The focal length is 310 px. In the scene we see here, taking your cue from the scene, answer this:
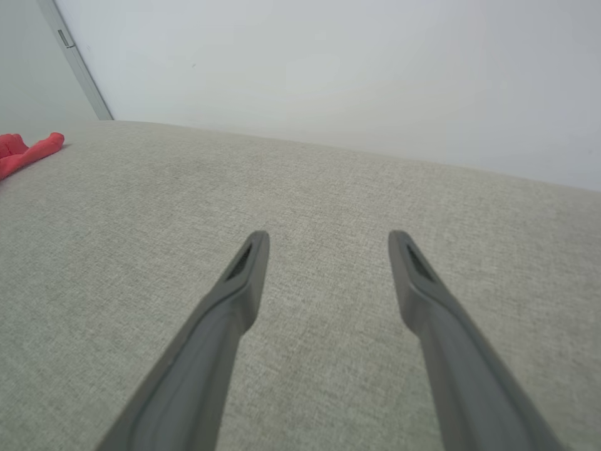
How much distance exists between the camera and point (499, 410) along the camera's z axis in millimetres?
53

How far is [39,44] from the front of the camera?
62.6 centimetres

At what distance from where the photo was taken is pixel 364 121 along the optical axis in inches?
17.91

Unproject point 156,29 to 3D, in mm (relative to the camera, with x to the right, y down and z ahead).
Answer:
(-256, -349, 551)

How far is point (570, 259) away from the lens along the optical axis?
0.549 ft

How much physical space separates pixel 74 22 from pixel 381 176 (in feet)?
2.497

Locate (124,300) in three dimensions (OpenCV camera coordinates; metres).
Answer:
(-0.101, 0.043, 0.183)

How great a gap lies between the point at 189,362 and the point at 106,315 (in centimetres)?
14.4

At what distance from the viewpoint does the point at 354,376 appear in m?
0.132

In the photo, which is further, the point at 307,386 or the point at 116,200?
the point at 116,200

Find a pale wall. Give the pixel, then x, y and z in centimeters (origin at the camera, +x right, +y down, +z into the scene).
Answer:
[363,75], at (8.8, -20.9, 41.6)

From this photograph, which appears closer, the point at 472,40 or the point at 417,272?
the point at 417,272

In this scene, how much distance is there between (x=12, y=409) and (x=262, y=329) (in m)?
0.119

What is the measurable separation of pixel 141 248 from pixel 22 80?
26.57 inches

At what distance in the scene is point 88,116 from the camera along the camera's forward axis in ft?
2.444

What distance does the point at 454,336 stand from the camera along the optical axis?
2.65 inches

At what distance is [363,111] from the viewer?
447 mm

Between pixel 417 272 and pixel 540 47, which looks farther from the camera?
pixel 540 47
